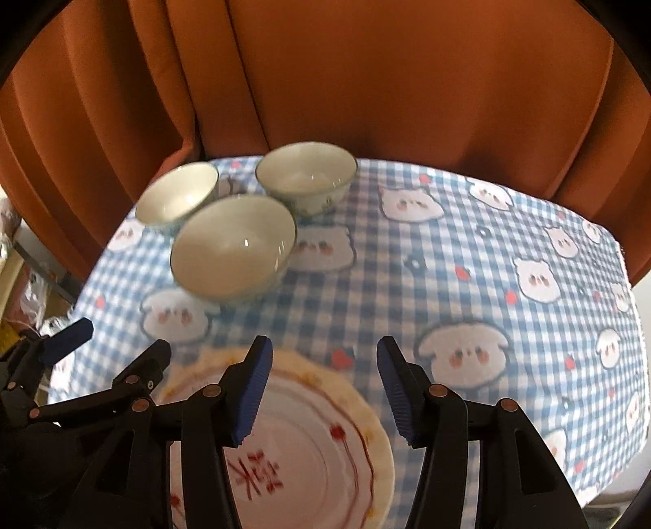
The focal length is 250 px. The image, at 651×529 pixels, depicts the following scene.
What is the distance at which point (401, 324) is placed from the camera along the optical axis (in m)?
0.247

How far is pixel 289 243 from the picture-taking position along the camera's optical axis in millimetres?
219

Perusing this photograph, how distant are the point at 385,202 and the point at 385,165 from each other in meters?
0.097

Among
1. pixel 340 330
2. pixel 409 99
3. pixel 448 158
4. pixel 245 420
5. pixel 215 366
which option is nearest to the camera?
pixel 245 420

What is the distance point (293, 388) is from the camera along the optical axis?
0.552ft

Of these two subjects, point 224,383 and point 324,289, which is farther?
point 324,289

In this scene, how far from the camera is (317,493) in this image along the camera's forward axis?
0.459 feet

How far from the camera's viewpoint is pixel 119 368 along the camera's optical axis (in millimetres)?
213

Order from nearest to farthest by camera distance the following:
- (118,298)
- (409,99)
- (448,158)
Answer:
(118,298) → (409,99) → (448,158)

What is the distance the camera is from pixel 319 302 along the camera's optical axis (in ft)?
0.859

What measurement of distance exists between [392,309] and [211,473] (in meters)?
0.236

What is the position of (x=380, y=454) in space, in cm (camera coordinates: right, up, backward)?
(4.1, -12.6, -14.5)

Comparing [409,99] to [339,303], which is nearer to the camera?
[339,303]

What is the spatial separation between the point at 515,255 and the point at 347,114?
0.341m

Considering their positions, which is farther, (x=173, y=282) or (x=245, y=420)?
(x=173, y=282)

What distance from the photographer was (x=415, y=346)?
0.233 meters

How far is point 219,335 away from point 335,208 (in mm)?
222

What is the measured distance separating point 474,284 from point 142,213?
43.9 centimetres

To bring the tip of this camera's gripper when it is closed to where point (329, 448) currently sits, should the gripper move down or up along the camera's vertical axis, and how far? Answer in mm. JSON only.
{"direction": "down", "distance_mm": 86}

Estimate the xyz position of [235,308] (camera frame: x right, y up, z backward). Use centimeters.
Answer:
(-9.6, -3.2, -25.9)

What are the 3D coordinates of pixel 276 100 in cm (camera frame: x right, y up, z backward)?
(-7.5, 28.4, -32.0)

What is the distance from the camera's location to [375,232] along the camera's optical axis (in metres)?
0.314

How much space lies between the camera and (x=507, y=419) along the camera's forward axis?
0.050 m

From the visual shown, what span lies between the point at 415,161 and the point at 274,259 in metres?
0.322

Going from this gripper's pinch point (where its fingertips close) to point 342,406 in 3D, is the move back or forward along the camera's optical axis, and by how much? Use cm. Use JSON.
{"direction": "forward", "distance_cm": 3.6}

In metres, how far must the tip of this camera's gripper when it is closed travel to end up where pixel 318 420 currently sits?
0.071

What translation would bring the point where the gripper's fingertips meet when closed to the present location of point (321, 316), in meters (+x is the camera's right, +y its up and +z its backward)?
(-0.004, -0.002, -0.124)
